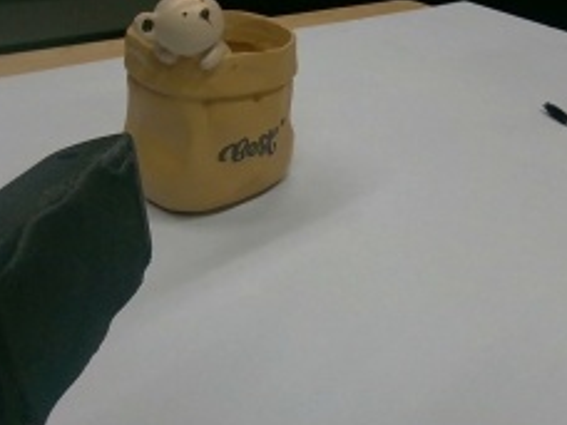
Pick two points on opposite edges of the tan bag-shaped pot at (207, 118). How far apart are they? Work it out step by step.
Actual size ≈ 7.3 cm
Opposite edges: (128, 110), (289, 110)
Size in pixels = 289 − 128 = 161 px
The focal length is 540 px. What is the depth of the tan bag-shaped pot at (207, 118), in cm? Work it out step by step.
Depth = focal length × actual size / size in pixels = 540 × 7.3 / 161 = 24.5 cm
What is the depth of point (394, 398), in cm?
18.2
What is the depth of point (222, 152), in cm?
24.4
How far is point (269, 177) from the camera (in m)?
0.274
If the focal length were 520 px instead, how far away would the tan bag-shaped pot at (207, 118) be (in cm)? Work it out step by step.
Depth = focal length × actual size / size in pixels = 520 × 7.3 / 161 = 23.6 cm
